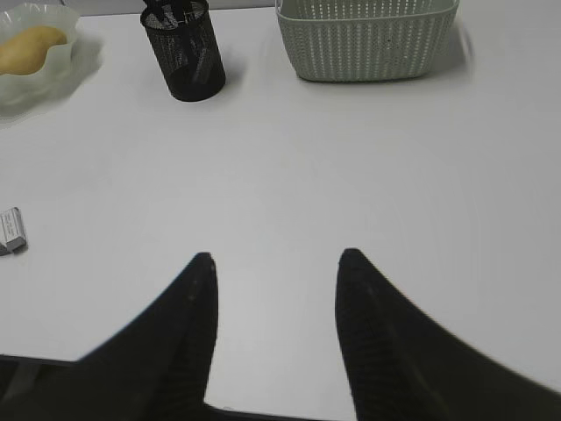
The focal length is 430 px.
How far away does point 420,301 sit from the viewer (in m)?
0.340

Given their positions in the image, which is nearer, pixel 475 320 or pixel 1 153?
pixel 475 320

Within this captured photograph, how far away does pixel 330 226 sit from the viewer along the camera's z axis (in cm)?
39.3

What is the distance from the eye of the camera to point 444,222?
0.380 metres

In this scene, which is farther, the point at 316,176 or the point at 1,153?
the point at 1,153

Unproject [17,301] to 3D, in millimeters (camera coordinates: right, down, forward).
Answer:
(-239, 96, 390)

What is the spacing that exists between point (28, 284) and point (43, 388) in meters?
0.396

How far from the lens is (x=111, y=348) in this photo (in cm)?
7.4

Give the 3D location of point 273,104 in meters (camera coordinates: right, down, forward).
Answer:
(-0.011, -0.106, 0.508)

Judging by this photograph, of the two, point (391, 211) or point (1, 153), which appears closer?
point (391, 211)

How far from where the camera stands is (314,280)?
363 millimetres

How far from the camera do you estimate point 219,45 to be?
59.9cm

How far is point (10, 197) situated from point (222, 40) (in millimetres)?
332

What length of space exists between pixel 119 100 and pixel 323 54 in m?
0.266

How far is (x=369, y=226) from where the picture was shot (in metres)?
0.388

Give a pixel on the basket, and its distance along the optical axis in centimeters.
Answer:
(369, 39), 45.7 centimeters

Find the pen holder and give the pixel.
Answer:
(184, 53)

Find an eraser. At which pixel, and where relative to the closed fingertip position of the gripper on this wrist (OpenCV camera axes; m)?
(10, 229), offset (-0.269, 0.009, 0.309)

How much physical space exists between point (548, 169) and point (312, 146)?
0.733 feet

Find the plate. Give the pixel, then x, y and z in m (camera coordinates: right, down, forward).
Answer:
(43, 88), at (-0.321, -0.142, 0.583)

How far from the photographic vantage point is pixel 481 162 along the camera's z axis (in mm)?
416
